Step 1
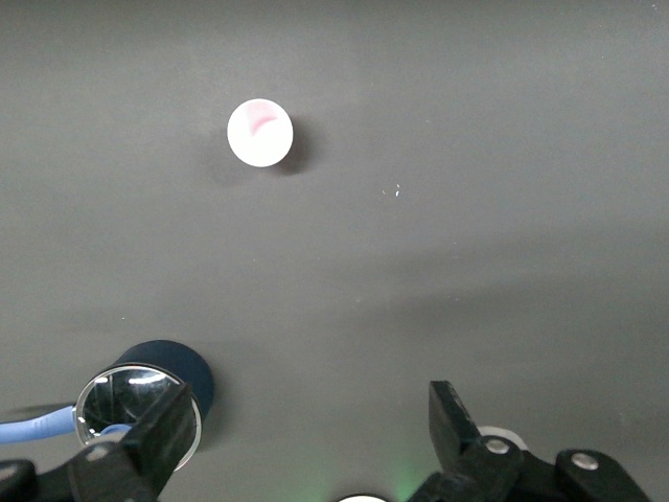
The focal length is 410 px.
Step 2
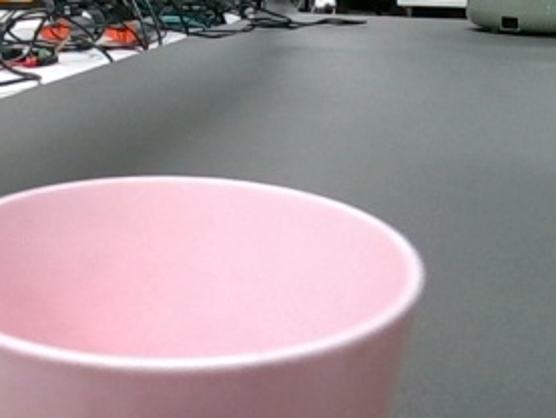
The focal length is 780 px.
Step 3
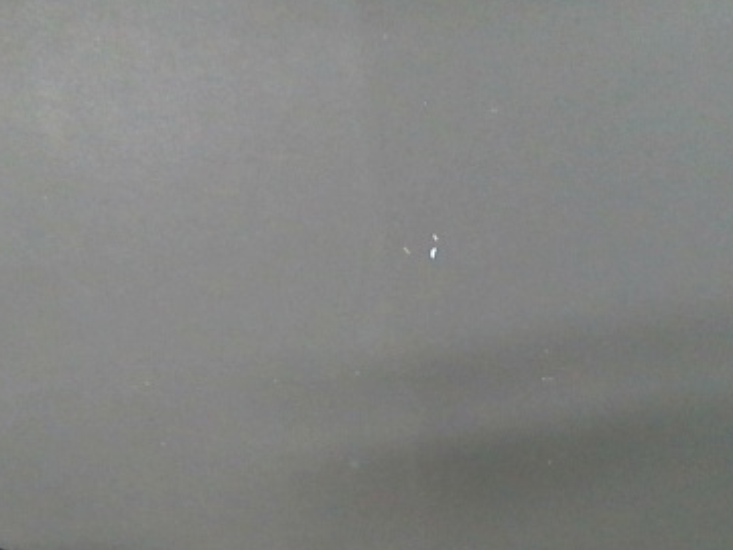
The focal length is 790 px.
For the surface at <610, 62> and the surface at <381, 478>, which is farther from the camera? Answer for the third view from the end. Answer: The surface at <381, 478>.
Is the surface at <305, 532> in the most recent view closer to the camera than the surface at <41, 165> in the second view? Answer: No.
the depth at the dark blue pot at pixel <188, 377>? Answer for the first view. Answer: 58.4 centimetres.
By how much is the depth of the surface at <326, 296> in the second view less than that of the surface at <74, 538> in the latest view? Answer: 43.2 centimetres.
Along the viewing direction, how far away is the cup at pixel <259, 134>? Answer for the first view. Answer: 51.4 centimetres.
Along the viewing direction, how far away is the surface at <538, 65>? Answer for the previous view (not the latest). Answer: 101.3 centimetres.
